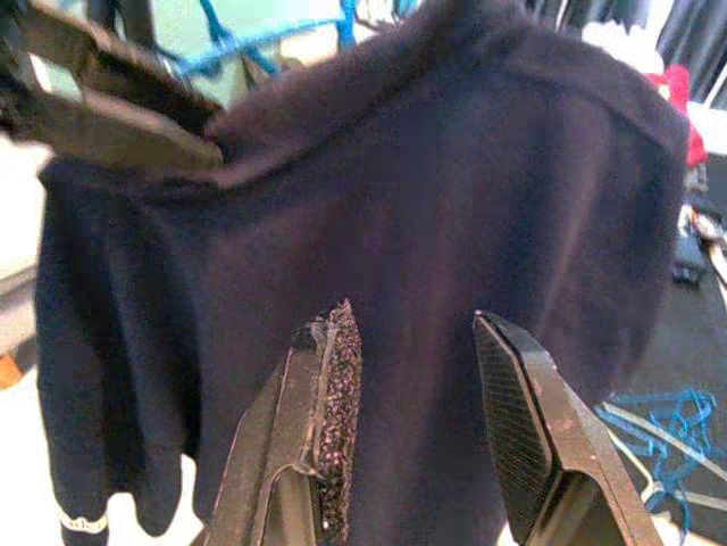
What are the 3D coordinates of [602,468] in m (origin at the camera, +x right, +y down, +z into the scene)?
(0.035, 0.029, 0.066)

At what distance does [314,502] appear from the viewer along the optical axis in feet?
0.222

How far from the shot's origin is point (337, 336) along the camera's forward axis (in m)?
0.091

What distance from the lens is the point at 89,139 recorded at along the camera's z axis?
0.519 ft

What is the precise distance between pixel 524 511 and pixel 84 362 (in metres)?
0.290

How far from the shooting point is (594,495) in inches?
2.54

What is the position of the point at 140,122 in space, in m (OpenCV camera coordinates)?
(-0.079, -0.052, 0.163)

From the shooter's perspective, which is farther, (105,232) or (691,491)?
(691,491)

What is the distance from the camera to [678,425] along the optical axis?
3.147 ft

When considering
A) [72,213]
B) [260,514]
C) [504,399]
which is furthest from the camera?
[72,213]

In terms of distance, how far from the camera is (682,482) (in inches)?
34.74

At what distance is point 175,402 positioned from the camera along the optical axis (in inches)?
11.76

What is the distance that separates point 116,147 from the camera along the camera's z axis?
6.42 inches

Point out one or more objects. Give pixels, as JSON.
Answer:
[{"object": "navy fabric", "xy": [454, 195]}]

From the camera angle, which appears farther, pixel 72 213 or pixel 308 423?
pixel 72 213

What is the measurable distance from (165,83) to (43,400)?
0.754ft
